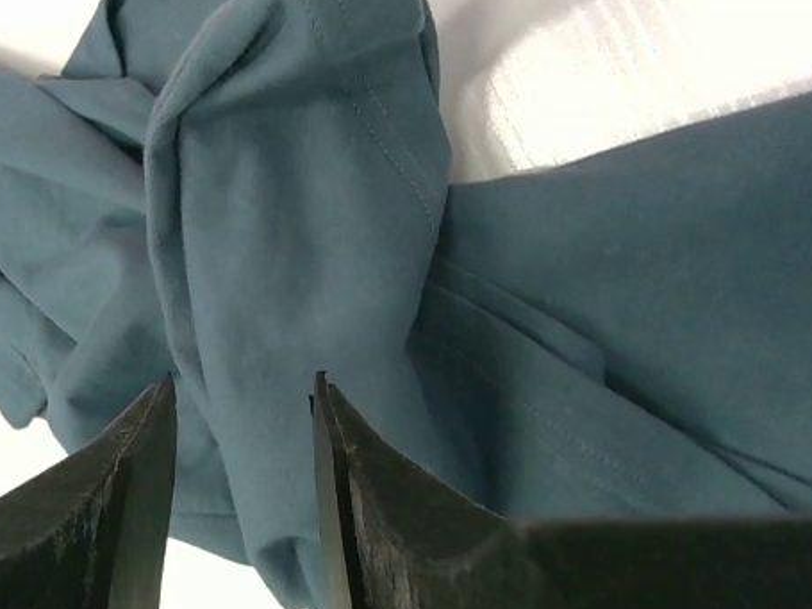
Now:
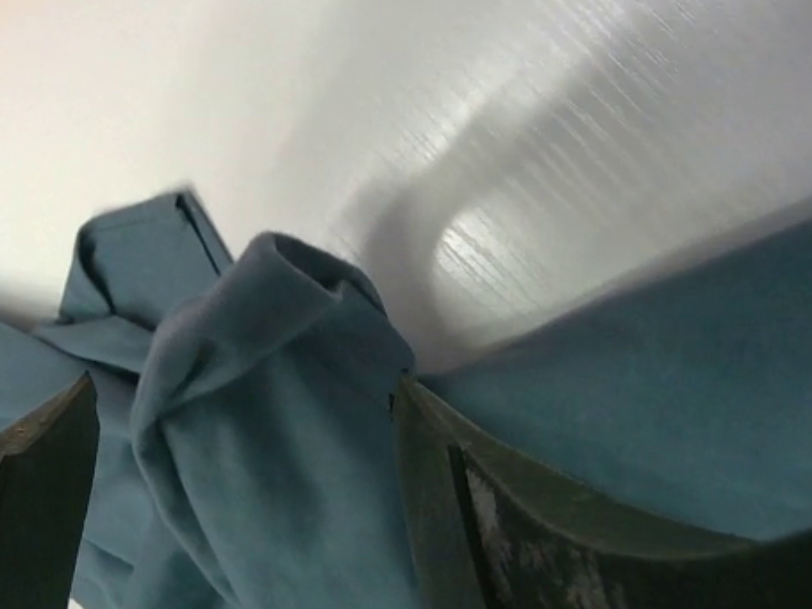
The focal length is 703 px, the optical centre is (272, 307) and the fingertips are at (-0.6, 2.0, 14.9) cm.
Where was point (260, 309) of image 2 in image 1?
out of view
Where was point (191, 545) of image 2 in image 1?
[168, 293]
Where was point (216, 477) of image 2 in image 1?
[221, 210]
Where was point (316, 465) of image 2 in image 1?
[328, 225]
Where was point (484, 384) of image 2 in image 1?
[525, 195]
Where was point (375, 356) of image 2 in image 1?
[417, 137]
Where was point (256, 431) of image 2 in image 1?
[276, 173]
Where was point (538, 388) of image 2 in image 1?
[577, 210]
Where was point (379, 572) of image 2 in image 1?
[365, 352]
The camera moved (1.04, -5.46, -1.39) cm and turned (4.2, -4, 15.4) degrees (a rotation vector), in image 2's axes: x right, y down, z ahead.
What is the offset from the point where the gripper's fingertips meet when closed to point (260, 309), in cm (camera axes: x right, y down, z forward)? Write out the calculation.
In image 1: out of view, so can't triangulate
Depth by eye ≈ 14.9 cm
Right of the camera = (x − centre x) × depth / focal length = (260 − 272) × 14.9 / 703 = -0.3 cm
Down from the camera = (y − centre y) × depth / focal length = (309 − 307) × 14.9 / 703 = 0.0 cm
Offset = (right, down, depth) − fingertips = (-0.3, 0.0, 14.9) − (-0.6, 2.0, 14.9) = (0.3, -2.0, 0.0) cm
Would the fingertips close on that exact spot? maybe
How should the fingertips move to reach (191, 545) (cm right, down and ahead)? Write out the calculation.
In image 1: (168, 293)
Lens distortion: small
With the camera's turn undone = (168, 293) rotated by (-4.2, 4, -15.4) degrees = (224, 365)
Disparity in y = 365 − 545 = -180 px
Pixels from centre = 365 − 307 = 58 px
Depth = (focal length × move down − pixels from centre × move ahead) / disparity = (703 × (-5.46) − 58 × (-1.39)) / (-180) = (-3838.38 − (-80.62)) / (-180) = -3757.76 / (-180) = 20.9 cm
Right of the camera = (x − centre x) × depth / focal length = (191 − 272) × 20.9 / 703 = -2.4 cm
Down from the camera = (y − centre y) × depth / focal length = (545 − 307) × 20.9 / 703 = 7.1 cm
Offset = (right, down, depth) − fingertips = (-2.4, 7.1, 20.9) − (-0.6, 2.0, 14.9) = (-1.8, 5.1, 6.0) cm
Would the fingertips close on that exact spot? no
